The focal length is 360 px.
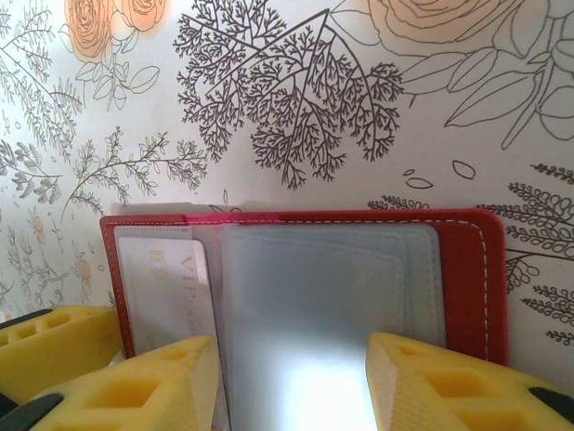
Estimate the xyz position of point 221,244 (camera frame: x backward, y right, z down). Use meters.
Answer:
(-0.123, -0.022, 0.010)

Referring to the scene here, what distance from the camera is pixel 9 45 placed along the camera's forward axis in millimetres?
206

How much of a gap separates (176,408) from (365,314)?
0.05m

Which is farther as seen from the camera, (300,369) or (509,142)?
(300,369)

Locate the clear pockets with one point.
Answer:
(323,287)

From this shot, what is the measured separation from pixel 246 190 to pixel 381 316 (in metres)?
0.06

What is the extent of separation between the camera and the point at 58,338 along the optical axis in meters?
0.16

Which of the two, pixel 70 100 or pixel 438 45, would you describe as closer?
pixel 438 45

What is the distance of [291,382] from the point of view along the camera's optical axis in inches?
4.51

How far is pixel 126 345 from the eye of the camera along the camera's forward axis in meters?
0.17

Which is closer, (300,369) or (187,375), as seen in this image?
(187,375)

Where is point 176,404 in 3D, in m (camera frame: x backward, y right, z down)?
(-0.062, -0.019, 0.033)

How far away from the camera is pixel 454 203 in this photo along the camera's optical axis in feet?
0.27

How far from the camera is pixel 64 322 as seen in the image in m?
0.17

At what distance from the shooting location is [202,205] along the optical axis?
13.3 cm

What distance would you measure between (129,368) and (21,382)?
0.12 m

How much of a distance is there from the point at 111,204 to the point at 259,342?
0.10m

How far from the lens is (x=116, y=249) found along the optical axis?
15.9 centimetres
